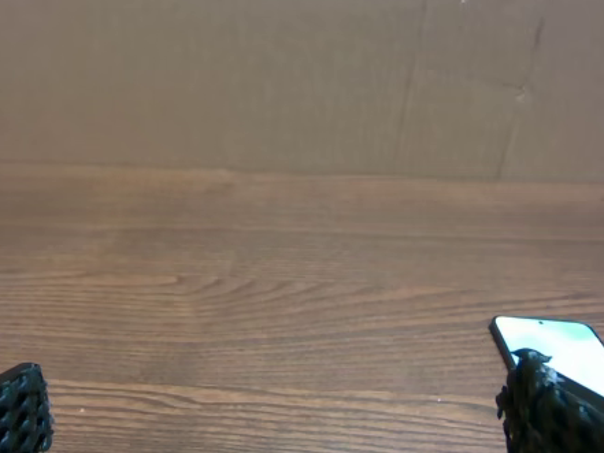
Before grasping the phone at 567,340, should you move the gripper right? (yes/no)
Yes
camera to the phone at 567,340 distance pls
Use centimeters.
The camera is 33.5 centimeters from the phone at 567,340.
